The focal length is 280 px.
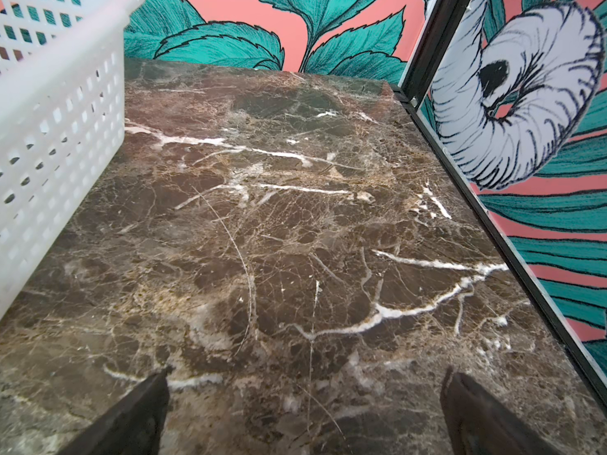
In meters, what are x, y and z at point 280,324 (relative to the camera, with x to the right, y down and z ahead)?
(-0.015, 0.057, 0.172)

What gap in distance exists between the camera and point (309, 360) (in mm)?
163

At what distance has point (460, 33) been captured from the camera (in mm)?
364

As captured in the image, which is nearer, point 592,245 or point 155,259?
point 155,259

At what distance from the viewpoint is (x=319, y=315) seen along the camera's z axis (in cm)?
17.9

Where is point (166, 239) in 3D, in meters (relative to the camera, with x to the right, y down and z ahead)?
(-0.096, 0.008, 0.195)

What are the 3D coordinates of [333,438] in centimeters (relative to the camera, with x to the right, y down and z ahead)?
(1.6, 10.2, 14.3)

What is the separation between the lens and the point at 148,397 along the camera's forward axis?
0.081 meters

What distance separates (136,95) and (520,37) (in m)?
0.411

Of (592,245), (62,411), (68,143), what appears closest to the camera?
(62,411)

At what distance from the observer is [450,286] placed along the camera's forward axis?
0.208m

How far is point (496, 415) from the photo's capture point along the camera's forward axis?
0.072 meters

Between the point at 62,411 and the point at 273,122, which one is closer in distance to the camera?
the point at 62,411

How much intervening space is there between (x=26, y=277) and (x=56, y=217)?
0.035 metres

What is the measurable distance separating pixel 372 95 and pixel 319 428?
353mm

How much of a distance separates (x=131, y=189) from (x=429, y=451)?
9.99 inches

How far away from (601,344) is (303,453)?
276 millimetres

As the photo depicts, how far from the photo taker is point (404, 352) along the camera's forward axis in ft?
0.570

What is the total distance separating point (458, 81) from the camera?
0.370 metres

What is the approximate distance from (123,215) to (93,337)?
0.268ft

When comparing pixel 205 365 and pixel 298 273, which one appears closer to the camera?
pixel 205 365

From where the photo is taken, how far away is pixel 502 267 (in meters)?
0.227

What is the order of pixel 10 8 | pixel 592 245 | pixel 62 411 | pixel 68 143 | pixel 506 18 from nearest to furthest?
pixel 62 411
pixel 68 143
pixel 10 8
pixel 592 245
pixel 506 18
